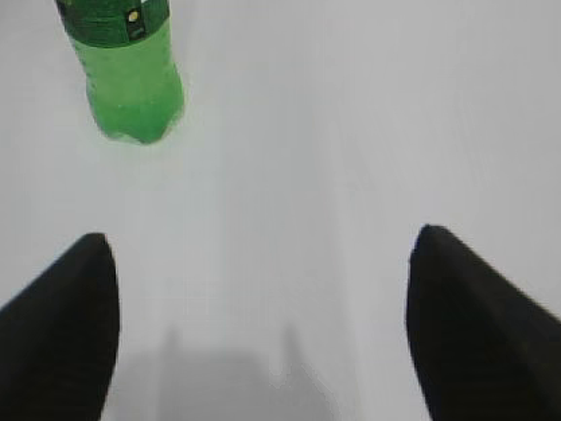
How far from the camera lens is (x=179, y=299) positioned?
1.202ft

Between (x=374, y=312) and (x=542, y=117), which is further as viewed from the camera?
(x=542, y=117)

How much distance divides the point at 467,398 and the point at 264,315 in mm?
267

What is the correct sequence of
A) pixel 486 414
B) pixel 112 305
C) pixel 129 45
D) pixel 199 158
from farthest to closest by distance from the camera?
1. pixel 199 158
2. pixel 129 45
3. pixel 112 305
4. pixel 486 414

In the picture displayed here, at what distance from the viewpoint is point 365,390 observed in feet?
1.127

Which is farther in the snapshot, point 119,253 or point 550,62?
point 550,62

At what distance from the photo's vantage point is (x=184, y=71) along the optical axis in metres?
0.448

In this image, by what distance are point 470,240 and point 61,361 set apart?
1.058ft

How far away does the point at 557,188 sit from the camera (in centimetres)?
40.3

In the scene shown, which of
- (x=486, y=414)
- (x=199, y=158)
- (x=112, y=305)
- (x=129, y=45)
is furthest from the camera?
(x=199, y=158)

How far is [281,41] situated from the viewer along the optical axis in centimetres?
46.3

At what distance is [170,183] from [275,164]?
66 mm

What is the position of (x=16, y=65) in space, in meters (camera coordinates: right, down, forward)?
(-0.183, -0.101, 0.450)

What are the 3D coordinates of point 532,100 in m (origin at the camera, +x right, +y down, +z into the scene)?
(0.167, -0.073, 0.437)

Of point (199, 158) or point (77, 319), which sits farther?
point (199, 158)

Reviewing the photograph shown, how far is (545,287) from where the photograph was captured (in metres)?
0.372

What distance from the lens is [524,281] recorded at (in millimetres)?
373

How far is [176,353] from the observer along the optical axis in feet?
1.154

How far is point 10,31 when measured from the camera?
18.36 inches

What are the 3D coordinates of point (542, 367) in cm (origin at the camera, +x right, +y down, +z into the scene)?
(3.1, 1.8, 8.0)

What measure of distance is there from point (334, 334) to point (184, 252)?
0.313 feet

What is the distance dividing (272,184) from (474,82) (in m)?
0.159

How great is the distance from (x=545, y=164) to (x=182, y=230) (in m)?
0.226
